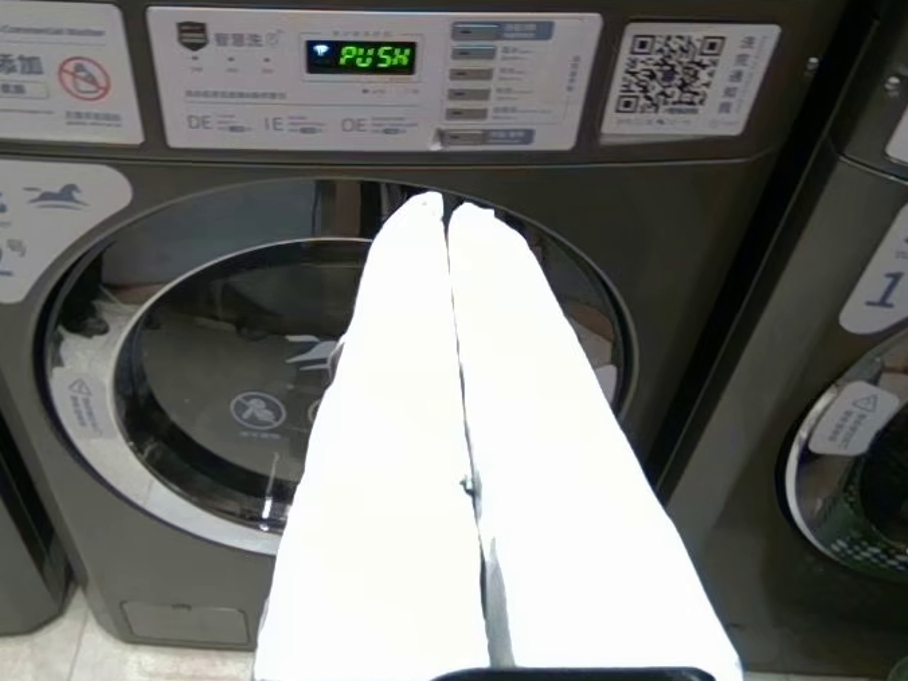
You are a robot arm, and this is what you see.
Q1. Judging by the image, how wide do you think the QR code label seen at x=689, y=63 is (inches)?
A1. It measures about 4.0 in.

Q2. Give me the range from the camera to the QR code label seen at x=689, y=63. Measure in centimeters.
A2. Roughly 57.9 cm.

